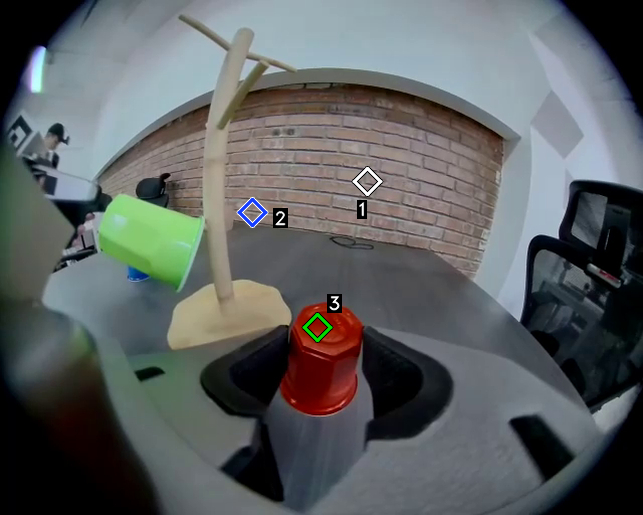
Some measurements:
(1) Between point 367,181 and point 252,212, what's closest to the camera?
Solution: point 367,181
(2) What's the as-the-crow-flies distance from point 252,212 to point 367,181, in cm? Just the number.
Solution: 56.2
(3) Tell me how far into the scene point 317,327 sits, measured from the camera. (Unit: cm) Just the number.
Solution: 9.4
